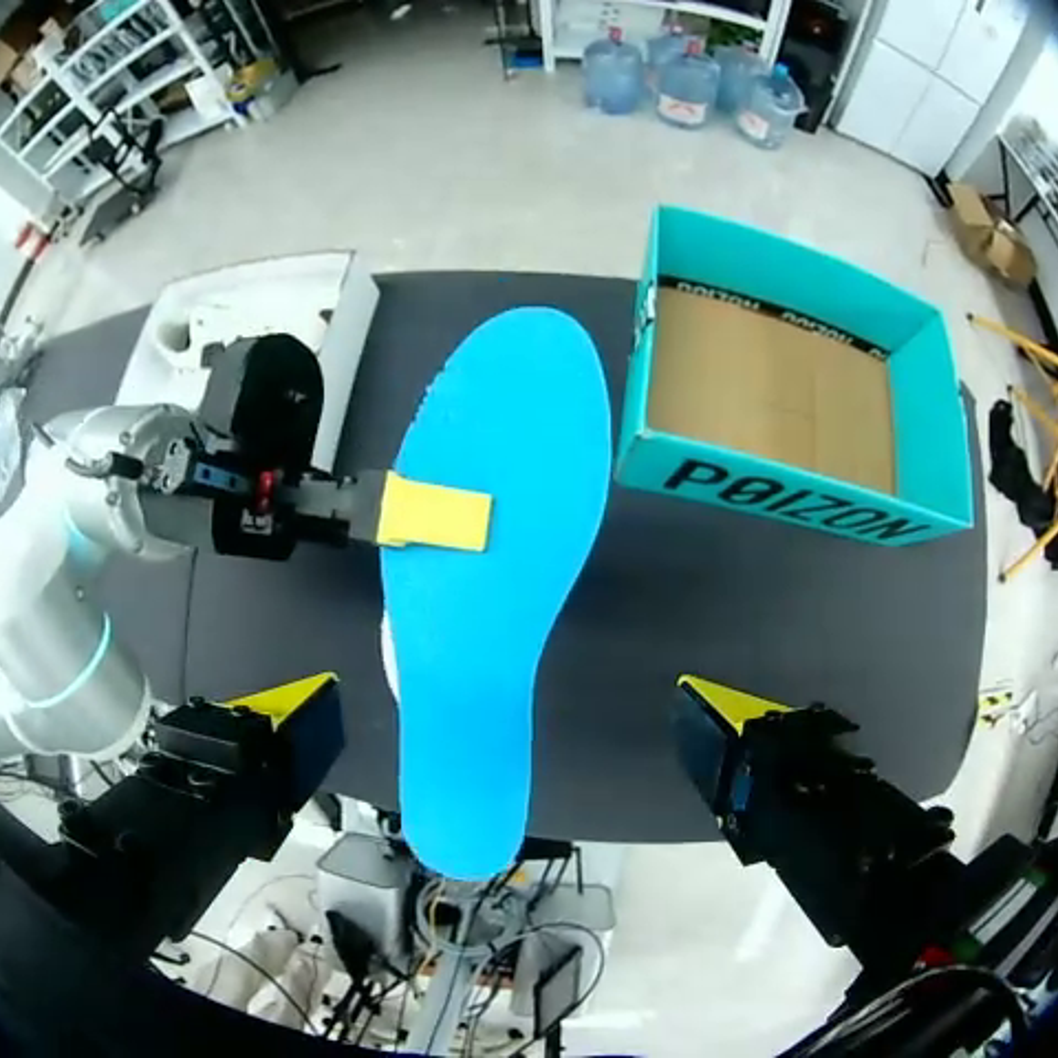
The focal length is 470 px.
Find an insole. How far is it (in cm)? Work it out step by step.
Pixel: (510, 424)
Edges: (382, 563), (560, 607)
Size in the image = √((560 − 382)² + (607 − 563)²) = 183 px
Real size ≈ 7.4 cm
Depth = focal length × real size ÷ size in the image = 470 × 7.4 ÷ 183 = 19.0 cm
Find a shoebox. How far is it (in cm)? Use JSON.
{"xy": [794, 395], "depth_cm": 49.9}
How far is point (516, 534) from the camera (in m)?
0.18
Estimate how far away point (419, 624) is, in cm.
18.4
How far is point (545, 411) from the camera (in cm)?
18.3
